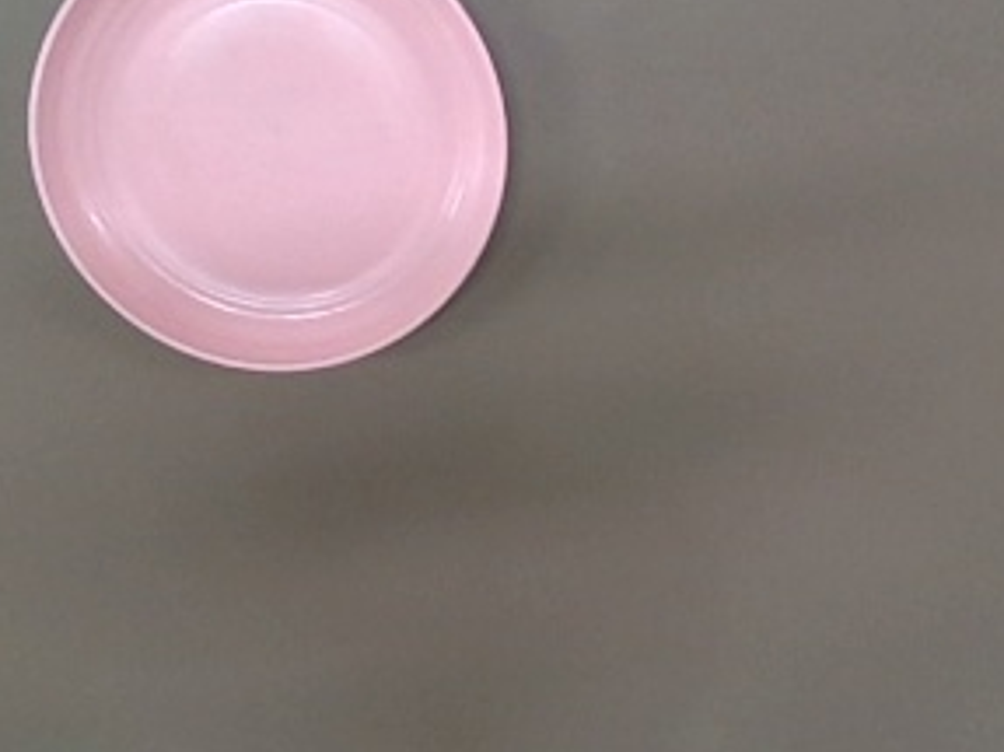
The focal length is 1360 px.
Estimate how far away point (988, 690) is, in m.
0.691
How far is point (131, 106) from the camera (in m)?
0.581
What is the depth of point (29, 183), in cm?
59.1
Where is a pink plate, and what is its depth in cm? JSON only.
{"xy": [271, 120], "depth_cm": 58.7}
